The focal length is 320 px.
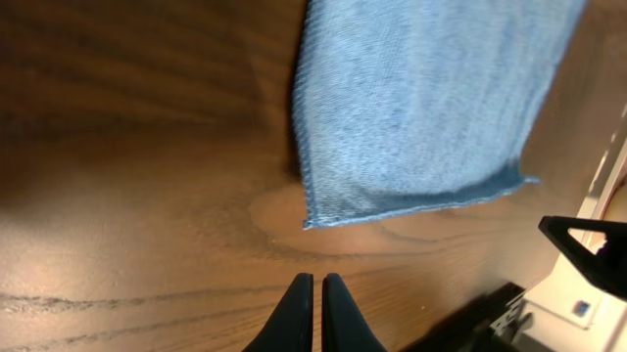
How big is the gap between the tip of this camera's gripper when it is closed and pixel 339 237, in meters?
0.093

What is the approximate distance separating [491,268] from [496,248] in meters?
0.034

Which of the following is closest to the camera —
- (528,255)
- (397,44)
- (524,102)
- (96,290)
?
(96,290)

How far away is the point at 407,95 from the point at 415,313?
0.222 meters

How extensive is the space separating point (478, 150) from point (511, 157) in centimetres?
7.7

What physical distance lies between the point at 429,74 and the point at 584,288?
140.33 inches

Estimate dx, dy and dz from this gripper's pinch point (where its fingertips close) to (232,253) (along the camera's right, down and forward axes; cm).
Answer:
(-3.6, 0.1, 4.5)

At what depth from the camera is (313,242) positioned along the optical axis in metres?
0.173

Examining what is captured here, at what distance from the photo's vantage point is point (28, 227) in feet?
0.297

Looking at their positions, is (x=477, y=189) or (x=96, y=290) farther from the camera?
(x=477, y=189)

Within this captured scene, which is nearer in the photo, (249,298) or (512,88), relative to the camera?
(249,298)

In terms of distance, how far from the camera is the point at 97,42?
8.7 centimetres

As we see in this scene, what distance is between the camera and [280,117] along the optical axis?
134mm

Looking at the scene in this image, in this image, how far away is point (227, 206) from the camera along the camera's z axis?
0.131 meters

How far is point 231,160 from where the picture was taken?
0.411 feet

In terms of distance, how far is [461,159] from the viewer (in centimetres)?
24.5

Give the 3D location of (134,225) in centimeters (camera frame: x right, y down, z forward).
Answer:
(-6.3, 1.7, 10.9)

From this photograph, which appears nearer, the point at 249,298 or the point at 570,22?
the point at 249,298

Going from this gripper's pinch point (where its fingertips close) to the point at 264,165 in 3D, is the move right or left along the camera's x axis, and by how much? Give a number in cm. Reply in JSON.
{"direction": "left", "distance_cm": 2.1}

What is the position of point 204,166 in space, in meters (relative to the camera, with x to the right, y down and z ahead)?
(-0.042, -0.004, 0.119)

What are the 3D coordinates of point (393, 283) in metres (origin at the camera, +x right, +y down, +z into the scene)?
(0.061, 0.084, 0.251)

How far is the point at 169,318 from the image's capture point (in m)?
0.131

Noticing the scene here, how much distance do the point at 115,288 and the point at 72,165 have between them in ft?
0.155

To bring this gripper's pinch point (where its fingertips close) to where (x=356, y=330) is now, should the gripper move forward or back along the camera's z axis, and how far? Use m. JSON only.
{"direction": "back", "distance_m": 0.034}

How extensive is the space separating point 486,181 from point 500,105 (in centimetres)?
6.8

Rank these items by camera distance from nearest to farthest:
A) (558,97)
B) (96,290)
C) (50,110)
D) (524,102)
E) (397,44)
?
1. (50,110)
2. (96,290)
3. (397,44)
4. (524,102)
5. (558,97)

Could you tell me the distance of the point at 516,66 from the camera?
0.830ft
